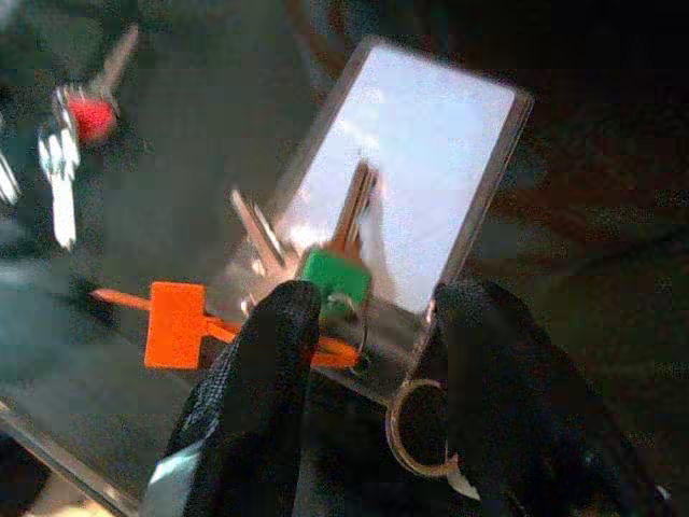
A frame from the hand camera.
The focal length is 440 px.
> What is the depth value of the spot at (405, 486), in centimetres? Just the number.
10.4
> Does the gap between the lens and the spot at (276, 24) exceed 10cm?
yes
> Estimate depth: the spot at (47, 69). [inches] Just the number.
6.1
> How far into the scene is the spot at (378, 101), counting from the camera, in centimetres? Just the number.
13.8
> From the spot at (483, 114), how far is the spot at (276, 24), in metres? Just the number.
0.079
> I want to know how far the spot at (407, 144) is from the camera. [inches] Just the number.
5.2
